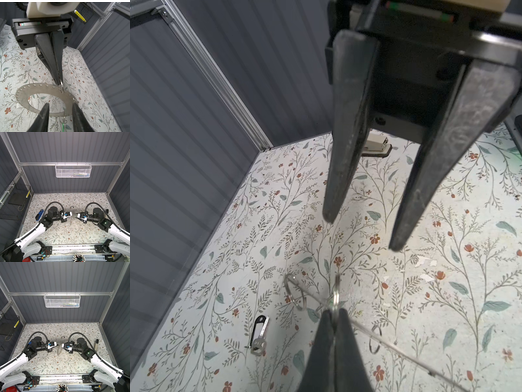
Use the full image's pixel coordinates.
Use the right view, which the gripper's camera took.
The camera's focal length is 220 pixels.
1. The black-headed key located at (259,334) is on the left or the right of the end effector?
Left.
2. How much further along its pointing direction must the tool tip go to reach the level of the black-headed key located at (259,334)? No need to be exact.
7 inches.
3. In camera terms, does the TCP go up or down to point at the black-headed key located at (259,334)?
Down.
